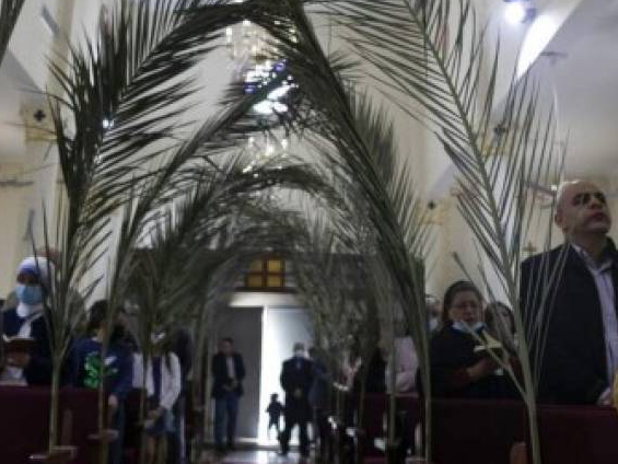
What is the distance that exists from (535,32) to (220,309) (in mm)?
6713

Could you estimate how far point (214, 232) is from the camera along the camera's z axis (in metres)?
5.90

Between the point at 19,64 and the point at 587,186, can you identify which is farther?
the point at 19,64

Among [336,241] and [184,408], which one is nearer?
[336,241]

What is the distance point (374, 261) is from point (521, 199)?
217 centimetres

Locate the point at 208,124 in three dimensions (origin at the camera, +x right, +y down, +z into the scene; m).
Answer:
(-0.59, -0.63, 4.49)

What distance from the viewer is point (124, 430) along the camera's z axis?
580 centimetres

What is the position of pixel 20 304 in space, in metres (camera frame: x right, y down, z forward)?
(-1.73, 0.43, 4.62)

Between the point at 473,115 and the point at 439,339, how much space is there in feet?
5.52

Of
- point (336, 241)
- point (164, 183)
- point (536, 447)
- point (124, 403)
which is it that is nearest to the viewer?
point (536, 447)

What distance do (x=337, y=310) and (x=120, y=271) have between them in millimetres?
4478

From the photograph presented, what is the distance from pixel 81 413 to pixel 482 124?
278cm

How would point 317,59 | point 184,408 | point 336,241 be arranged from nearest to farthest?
1. point 317,59
2. point 336,241
3. point 184,408

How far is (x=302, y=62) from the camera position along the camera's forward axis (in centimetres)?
307

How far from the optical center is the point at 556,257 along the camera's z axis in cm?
304

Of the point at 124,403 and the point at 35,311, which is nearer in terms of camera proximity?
the point at 35,311

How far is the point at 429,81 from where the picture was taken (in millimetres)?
2668

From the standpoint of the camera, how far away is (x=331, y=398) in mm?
9834

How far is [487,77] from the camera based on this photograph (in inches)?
446

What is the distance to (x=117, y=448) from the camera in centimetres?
542

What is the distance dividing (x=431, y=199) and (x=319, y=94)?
12.5 m

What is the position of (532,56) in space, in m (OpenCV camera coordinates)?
(2.66, -2.09, 9.18)

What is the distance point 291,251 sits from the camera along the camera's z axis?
8.30m
